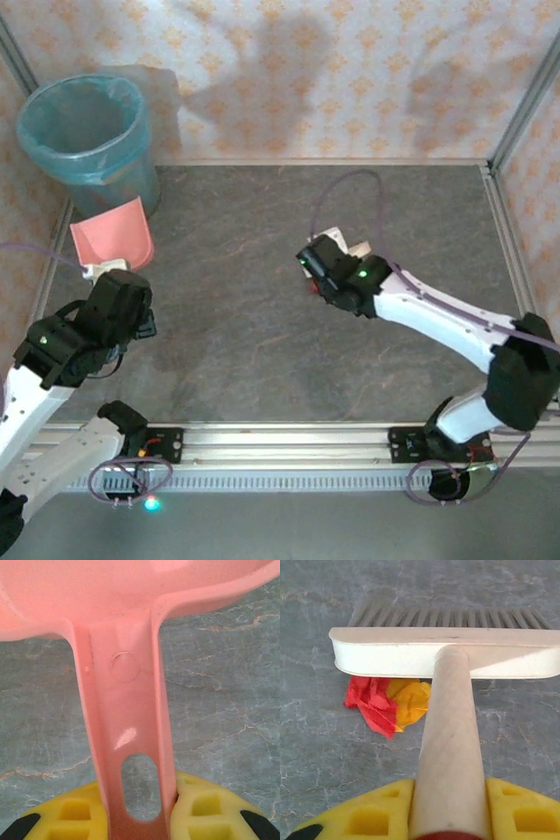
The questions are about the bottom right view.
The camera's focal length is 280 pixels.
the wooden brush handle at (x=448, y=747) depth estimate (mm) ... 93
the grey bristles at (x=449, y=616) depth estimate (mm) ... 201
depth excess of pixel (x=475, y=594) over pixel (x=352, y=648) (mm) ... 97
further back: pixel (x=537, y=636) or pixel (x=449, y=728) ... pixel (x=537, y=636)
